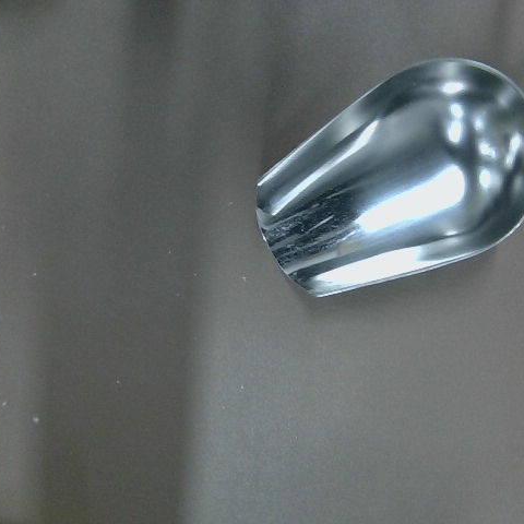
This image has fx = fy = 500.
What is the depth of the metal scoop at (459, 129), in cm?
24.2
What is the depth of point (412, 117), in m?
0.254
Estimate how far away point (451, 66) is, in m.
0.241
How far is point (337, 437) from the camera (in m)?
0.294
